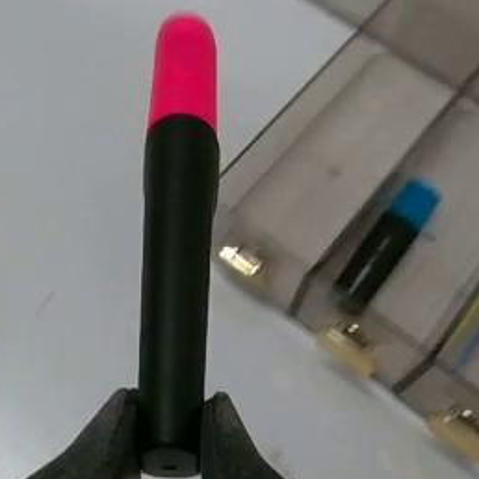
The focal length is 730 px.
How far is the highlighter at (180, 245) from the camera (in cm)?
15.3
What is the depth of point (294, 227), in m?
0.49
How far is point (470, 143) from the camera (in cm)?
52.8
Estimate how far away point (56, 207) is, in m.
0.48
